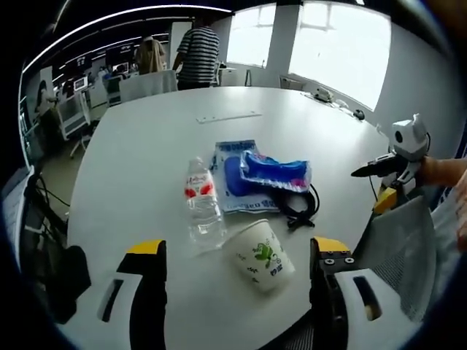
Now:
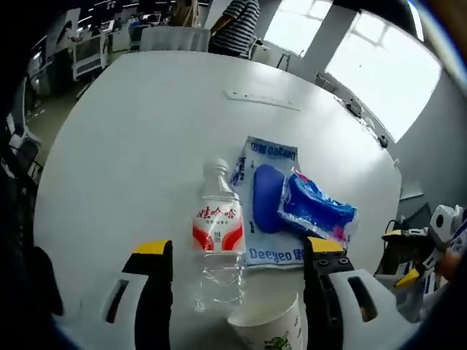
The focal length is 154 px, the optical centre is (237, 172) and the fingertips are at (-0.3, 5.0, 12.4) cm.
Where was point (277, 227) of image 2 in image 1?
[246, 190]
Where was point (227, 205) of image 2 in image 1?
[201, 174]
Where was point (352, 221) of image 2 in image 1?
[306, 171]
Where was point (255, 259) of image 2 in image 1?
[230, 209]
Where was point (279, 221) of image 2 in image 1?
[246, 185]
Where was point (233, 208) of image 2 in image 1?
[205, 175]
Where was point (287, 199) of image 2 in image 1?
[246, 169]
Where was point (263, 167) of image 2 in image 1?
[229, 158]
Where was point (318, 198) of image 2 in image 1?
[272, 163]
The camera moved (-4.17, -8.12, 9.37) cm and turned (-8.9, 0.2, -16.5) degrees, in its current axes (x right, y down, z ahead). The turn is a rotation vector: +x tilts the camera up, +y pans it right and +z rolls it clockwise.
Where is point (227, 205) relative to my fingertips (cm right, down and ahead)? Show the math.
Same point in image 1: (201, 174)
Lens distortion: small
Corrected for the turn = (201, 174) rotated by (8.9, -0.2, 16.5) degrees = (204, 140)
Shift in y = 140 - 205 = -65 px
Pixels from centre = 140 - 172 = -32 px
Depth = (focal length * move down - pixels from centre * move ahead) / shift = (154 * (-8.12) - (-32) * 9.37) / (-65) = (-1250.48 - (-299.84)) / (-65) = -950.64 / (-65) = 14.6 cm
Right of the camera = (x - centre x) * depth / focal length = (227 - 237) * 14.6 / 154 = -0.9 cm
Down from the camera = (y - centre y) * depth / focal length = (205 - 172) * 14.6 / 154 = 3.1 cm
Offset = (right, down, depth) - fingertips = (-0.9, 3.1, 14.6) - (-0.3, 5.0, 12.4) = (-0.6, -1.9, 2.2) cm
Would closing now pinch that exact spot? no
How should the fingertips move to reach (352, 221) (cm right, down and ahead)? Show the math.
Same point in image 1: (306, 171)
Lens distortion: too large to triangulate
Estimated depth ≈ 18.0 cm
Right of the camera ≈ 17.5 cm
Down from the camera ≈ 7.4 cm
Offset = (right, down, depth) - fingertips = (17.5, 7.4, 18.0) - (-0.3, 5.0, 12.4) = (17.8, 2.4, 5.6) cm
Would closing now pinch that exact spot? no
